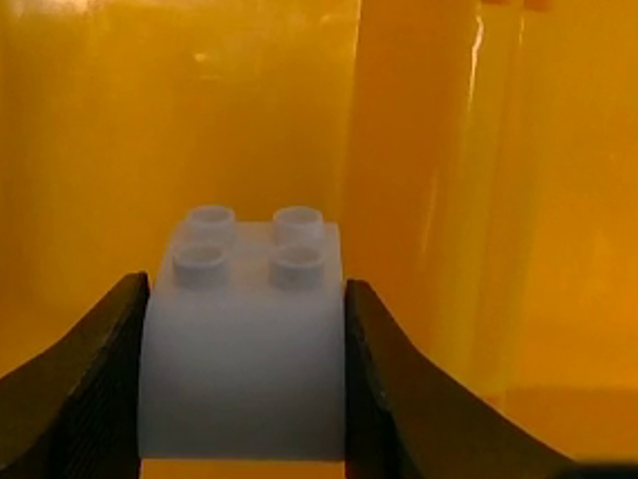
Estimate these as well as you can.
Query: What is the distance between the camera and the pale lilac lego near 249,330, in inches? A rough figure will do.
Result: That's 5 inches.
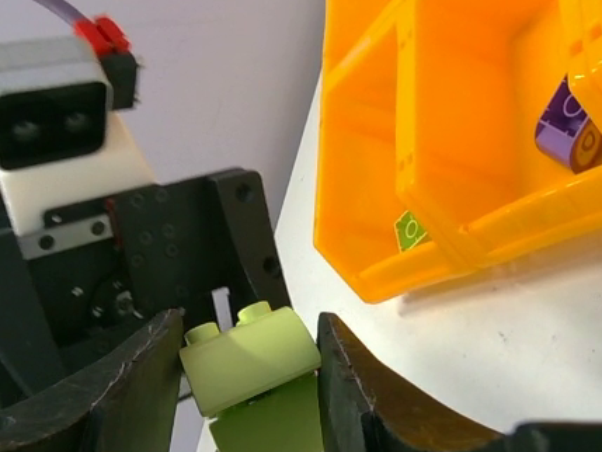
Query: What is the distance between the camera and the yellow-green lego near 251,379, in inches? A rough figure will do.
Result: That's 5 inches.
